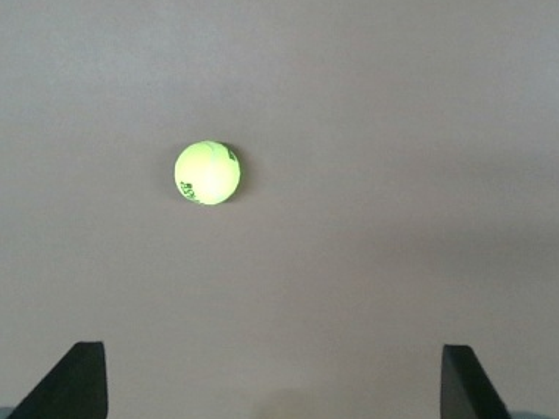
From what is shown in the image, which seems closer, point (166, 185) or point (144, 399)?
point (166, 185)

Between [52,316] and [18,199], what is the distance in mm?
144

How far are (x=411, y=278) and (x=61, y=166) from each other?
0.417 meters

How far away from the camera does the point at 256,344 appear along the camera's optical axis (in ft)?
2.239

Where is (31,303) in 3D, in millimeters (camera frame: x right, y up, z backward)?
(-290, -109, -693)

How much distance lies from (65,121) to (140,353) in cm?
28.4

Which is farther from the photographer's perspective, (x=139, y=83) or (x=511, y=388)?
(x=511, y=388)

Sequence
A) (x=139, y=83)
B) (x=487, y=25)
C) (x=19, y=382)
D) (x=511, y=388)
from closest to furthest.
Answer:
(x=487, y=25)
(x=139, y=83)
(x=511, y=388)
(x=19, y=382)

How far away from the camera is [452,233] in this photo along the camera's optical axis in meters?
0.637

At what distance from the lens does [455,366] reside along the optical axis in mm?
153

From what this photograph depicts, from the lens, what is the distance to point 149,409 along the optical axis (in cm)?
71.0

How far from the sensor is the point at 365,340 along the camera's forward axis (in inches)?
26.41

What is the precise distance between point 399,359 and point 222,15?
17.29 inches

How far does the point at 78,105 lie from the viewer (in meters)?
0.640

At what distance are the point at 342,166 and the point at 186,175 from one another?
0.171m

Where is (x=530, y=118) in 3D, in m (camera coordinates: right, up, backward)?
(0.275, 0.100, -0.604)

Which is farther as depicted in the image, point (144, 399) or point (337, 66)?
point (144, 399)

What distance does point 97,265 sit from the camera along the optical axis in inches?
26.65

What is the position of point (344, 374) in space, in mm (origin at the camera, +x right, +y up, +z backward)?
(77, -192, -682)

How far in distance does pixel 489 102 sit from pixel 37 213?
525 millimetres

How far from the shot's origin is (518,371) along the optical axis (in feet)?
2.180

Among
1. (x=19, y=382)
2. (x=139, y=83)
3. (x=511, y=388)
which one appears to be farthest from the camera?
(x=19, y=382)

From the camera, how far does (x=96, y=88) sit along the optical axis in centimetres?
63.5
